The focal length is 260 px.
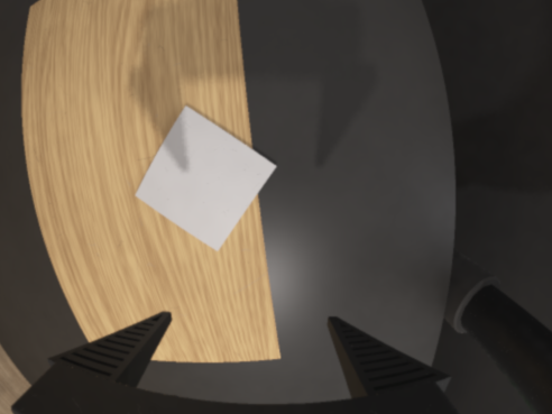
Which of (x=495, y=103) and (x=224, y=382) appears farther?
(x=495, y=103)

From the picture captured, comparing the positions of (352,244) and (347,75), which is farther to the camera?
(352,244)

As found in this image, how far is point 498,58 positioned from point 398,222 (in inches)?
16.18

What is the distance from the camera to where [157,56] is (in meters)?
0.179

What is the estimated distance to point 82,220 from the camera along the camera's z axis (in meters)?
0.212

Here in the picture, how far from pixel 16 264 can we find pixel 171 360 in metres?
0.264

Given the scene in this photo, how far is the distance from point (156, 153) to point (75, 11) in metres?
0.200

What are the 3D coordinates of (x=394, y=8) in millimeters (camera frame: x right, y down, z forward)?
(113, -190, 175)

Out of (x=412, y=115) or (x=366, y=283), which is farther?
(x=366, y=283)

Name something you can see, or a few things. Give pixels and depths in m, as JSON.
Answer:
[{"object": "tile", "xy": [203, 178], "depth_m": 0.205}]

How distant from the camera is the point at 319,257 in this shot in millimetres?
232

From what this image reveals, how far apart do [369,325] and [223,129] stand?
25.6 centimetres

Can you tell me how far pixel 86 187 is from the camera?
204 millimetres

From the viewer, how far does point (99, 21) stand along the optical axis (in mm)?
163

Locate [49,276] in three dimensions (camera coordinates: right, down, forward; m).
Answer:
(-0.287, 0.088, 0.228)

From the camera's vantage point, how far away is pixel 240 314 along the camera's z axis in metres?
0.245

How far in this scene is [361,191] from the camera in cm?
21.8

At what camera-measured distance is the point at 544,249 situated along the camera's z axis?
0.271 m
